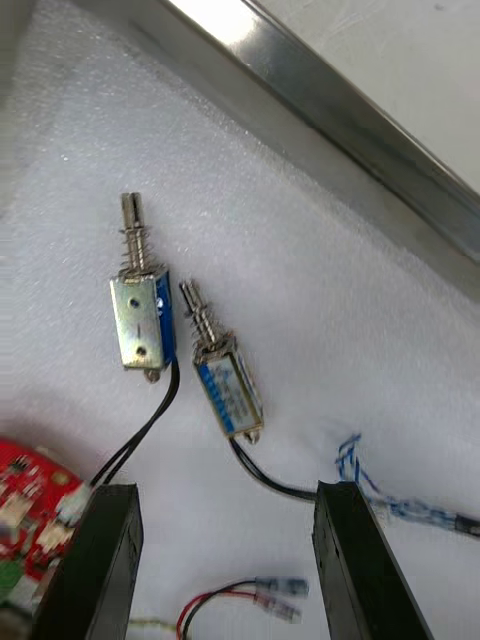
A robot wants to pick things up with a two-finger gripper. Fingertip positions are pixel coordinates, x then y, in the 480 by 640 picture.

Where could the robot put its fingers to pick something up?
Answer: [[85, 297], [203, 293]]

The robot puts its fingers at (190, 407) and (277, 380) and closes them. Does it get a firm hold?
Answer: Yes

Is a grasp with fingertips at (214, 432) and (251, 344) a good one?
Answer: No

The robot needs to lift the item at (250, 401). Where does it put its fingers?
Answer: [[182, 406], [283, 374]]

